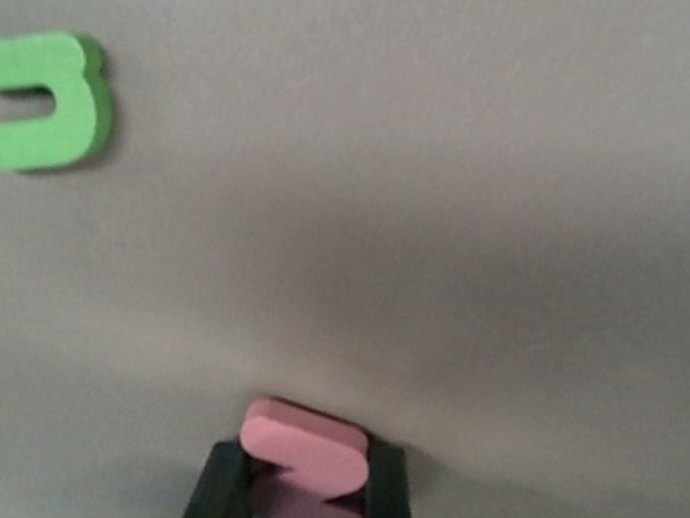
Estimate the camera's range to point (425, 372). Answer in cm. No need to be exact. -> 16
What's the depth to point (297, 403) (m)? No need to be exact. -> 0.16
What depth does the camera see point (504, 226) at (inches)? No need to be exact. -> 6
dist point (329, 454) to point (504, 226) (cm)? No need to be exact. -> 6
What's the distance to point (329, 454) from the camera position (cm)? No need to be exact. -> 16
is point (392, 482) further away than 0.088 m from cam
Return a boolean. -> True
